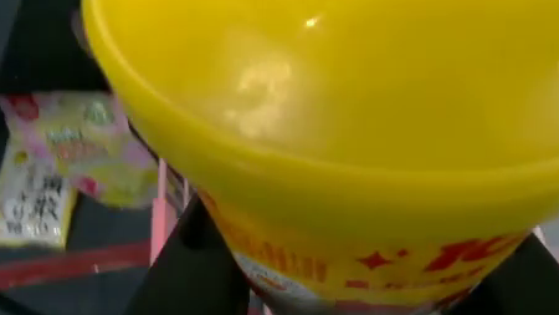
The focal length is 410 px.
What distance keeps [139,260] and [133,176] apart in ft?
0.467

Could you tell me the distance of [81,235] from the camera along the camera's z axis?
63.0 cm

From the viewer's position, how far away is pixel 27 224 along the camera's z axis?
62.8 cm

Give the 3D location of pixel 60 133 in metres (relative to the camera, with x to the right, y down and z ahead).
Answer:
(-0.265, -0.029, 0.513)

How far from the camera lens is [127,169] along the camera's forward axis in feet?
1.745

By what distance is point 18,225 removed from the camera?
2.062 feet

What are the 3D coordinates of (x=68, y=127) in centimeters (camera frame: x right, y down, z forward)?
(-25.2, -3.6, 50.5)

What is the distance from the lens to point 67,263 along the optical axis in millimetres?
618

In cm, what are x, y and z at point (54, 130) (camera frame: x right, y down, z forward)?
(-27.3, -3.3, 51.3)

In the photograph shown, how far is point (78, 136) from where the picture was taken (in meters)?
0.506

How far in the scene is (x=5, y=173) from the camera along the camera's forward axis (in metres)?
0.677

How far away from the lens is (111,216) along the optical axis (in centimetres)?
63.5

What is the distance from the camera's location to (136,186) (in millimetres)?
559
